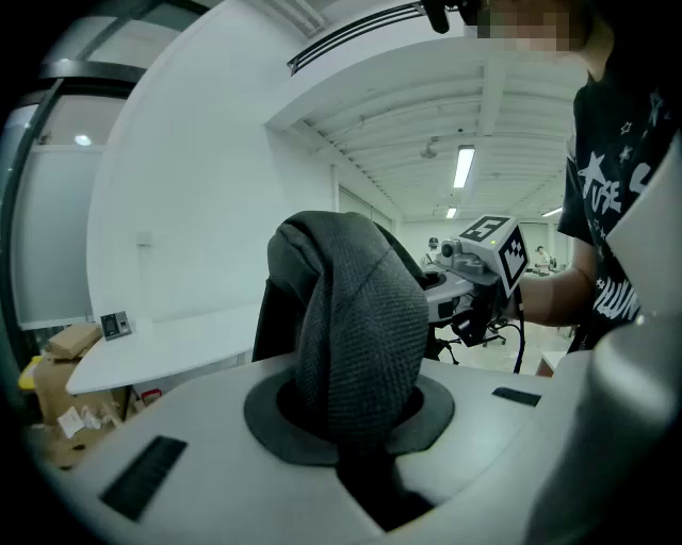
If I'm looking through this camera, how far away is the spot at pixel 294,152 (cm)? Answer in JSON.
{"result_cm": 152.9}
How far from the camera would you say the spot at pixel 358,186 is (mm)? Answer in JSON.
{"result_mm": 2900}
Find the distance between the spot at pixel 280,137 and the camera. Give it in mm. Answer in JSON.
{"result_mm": 1338}
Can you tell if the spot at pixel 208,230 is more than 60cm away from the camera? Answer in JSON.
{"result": true}
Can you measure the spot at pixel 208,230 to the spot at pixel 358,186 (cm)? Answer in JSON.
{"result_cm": 271.0}
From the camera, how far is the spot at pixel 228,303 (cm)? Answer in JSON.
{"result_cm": 106.0}
